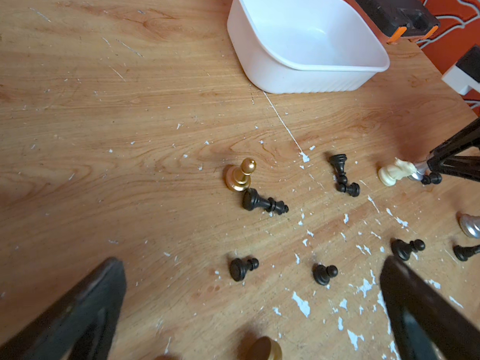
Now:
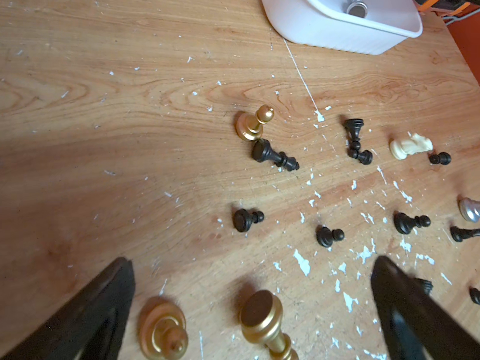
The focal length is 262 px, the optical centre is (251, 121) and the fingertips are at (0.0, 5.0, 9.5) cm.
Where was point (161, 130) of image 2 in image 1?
[157, 194]
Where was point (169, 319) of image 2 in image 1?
out of view
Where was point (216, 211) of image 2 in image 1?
[213, 264]
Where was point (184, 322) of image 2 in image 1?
out of view
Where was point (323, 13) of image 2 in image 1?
[292, 68]
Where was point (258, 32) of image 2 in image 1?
[239, 89]
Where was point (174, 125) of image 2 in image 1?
[169, 188]
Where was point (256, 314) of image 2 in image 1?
out of view
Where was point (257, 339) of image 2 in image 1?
out of view
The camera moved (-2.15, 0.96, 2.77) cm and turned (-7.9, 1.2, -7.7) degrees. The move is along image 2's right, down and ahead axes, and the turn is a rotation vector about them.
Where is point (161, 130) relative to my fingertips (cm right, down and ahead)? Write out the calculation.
In image 1: (157, 194)
Lens distortion: small
With the camera's turn undone = (157, 194) rotated by (7.9, -1.2, 7.7) degrees = (147, 144)
Parallax in x = 147 − 161 = -14 px
Pixels from centre = 147 − 251 = -104 px
Depth = (focal length × move right − pixels from centre × move ahead) / parallax = (262 × (-2.15) − (-104) × 2.77) / (-14) = (-563.3 − (-288.08)) / (-14) = -275.22 / (-14) = 19.7 cm
Right of the camera = (x − centre x) × depth / focal length = (161 − 251) × 19.7 / 262 = -6.8 cm
Down from the camera = (y − centre y) × depth / focal length = (130 − 121) × 19.7 / 262 = 0.7 cm
Offset = (right, down, depth) − fingertips = (-6.8, 0.7, 19.7) − (0.0, 5.0, 9.5) = (-6.8, -4.3, 10.2) cm
If I closed now, would that point be between the fingertips? no
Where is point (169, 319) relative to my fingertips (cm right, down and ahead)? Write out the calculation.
In image 1: out of view, so can't triangulate
Depth ≈ 14.6 cm
Right of the camera ≈ -4.6 cm
Down from the camera ≈ 10.4 cm
Offset = (right, down, depth) − fingertips = (-4.6, 10.4, 14.6) − (0.0, 5.0, 9.5) = (-4.6, 5.4, 5.1) cm
If I closed now, would that point be between the fingertips? no
